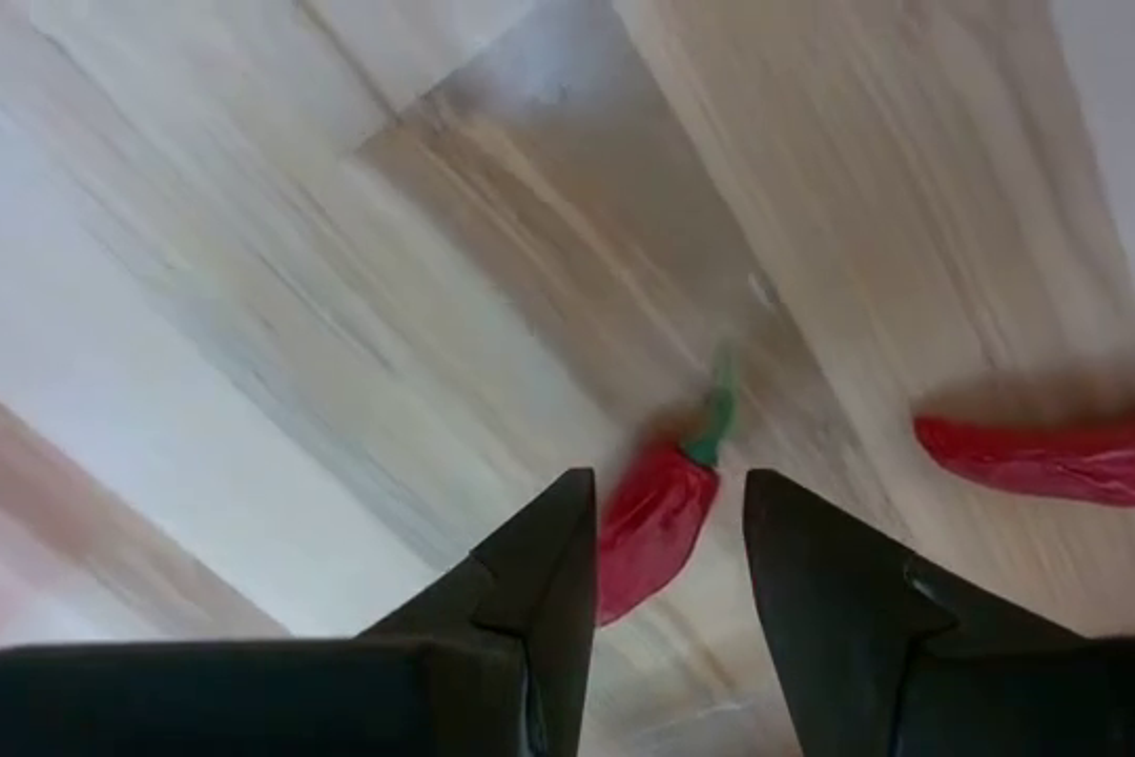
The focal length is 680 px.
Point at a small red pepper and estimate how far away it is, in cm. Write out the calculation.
Position in the image: (654, 516)
Edges: (618, 483), (705, 520)
Size in the image = sqrt((705 - 618)^2 + (520 - 483)^2) = 95 px
True size: about 1.6 cm
Distance from the camera = focal length * true size / size in the image = 680 * 1.6 / 95 = 11.5 cm
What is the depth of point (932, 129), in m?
0.088
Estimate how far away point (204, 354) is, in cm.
11.7
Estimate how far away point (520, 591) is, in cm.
6.7
